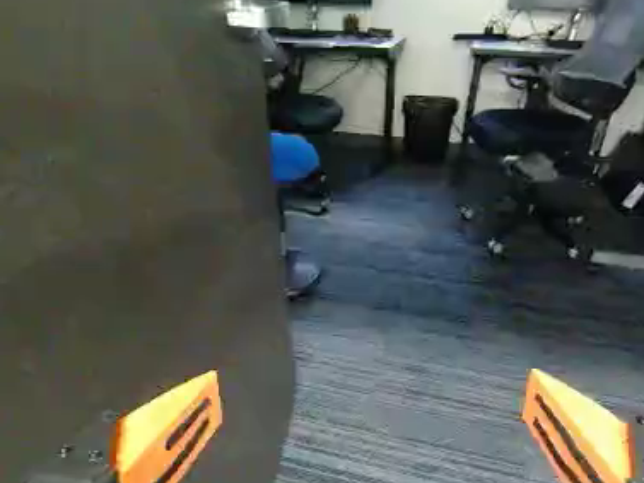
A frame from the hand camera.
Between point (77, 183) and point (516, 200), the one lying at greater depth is point (516, 200).
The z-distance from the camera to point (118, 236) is 0.4 m.
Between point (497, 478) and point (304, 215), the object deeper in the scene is point (304, 215).
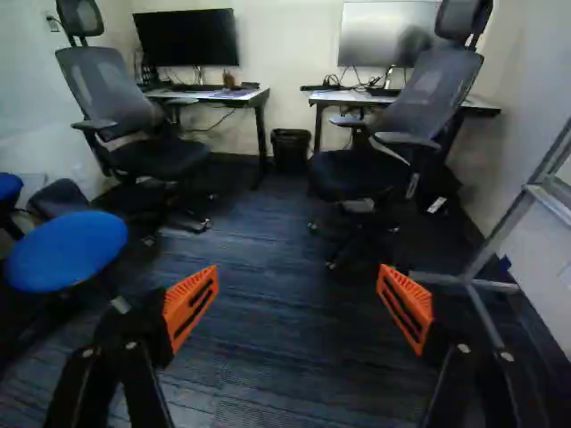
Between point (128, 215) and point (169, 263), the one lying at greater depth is point (128, 215).
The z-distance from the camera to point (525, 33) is 1.1 m.
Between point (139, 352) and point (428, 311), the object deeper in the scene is point (428, 311).
